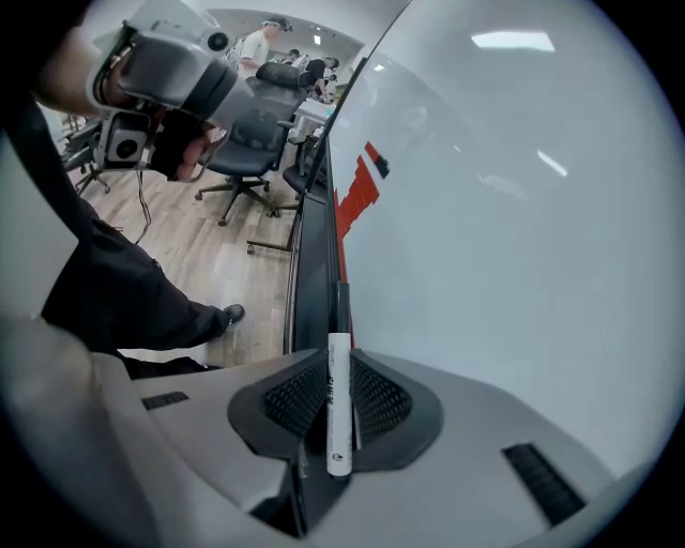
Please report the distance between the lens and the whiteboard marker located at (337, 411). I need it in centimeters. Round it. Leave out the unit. 10
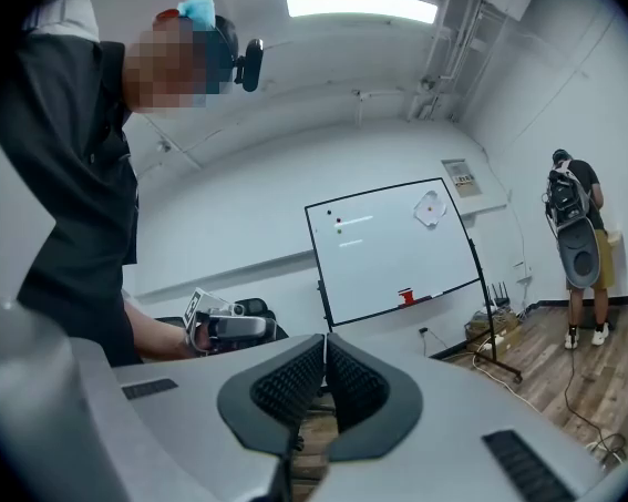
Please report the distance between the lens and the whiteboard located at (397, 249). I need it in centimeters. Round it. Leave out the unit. 113
